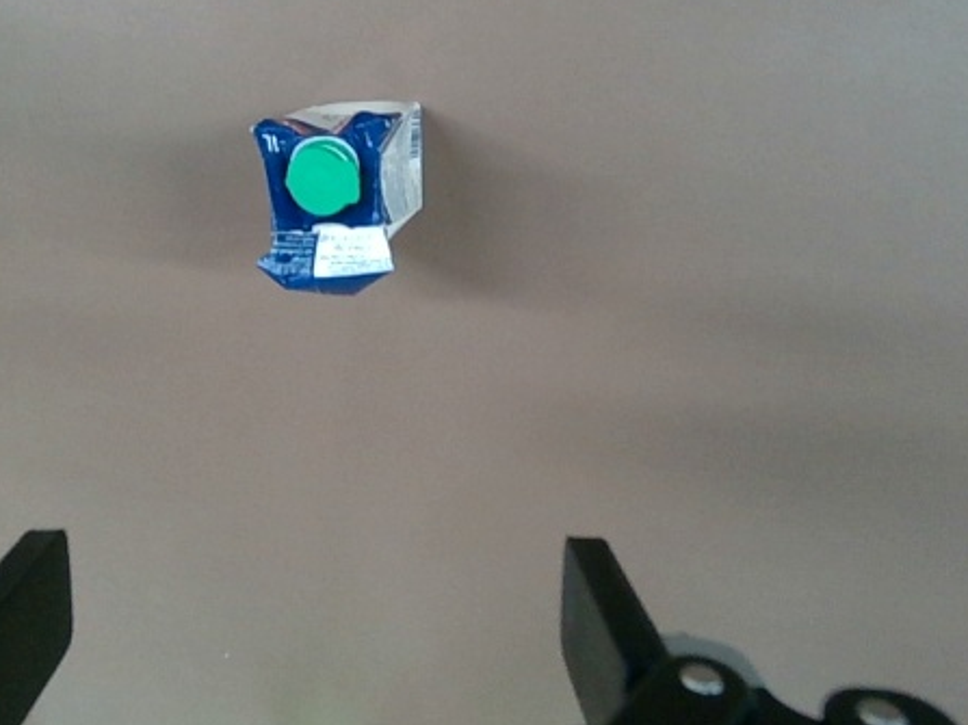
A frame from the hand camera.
Is the round green cap at pixel (321, 174) on the gripper's right or left side? Reply in plain English. Answer: It's left for the round green cap at pixel (321, 174).
Would moving the gripper 0.12m in its pointing direction leave it still before the round green cap at pixel (321, 174)? Answer: yes
How much should the hand move up or down, in its own frame, to line up with the round green cap at pixel (321, 174) (m)? Reply in plain English. Answer: Shift 0.070m up to line up.
